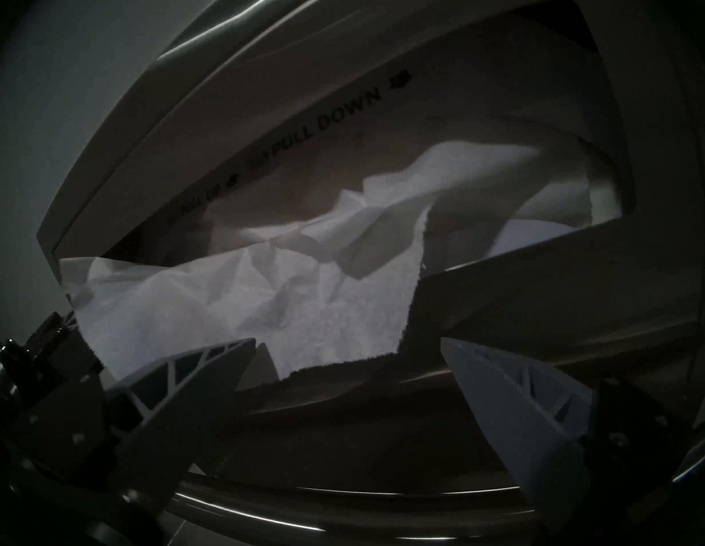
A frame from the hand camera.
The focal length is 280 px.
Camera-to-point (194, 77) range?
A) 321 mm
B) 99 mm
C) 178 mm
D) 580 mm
B

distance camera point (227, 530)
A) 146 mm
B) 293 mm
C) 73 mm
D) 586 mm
A

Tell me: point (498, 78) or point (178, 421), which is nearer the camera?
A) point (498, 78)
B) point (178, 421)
B

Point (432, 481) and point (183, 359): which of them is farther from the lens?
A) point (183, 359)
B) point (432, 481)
B

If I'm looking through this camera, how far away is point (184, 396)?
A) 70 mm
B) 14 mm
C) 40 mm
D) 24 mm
A

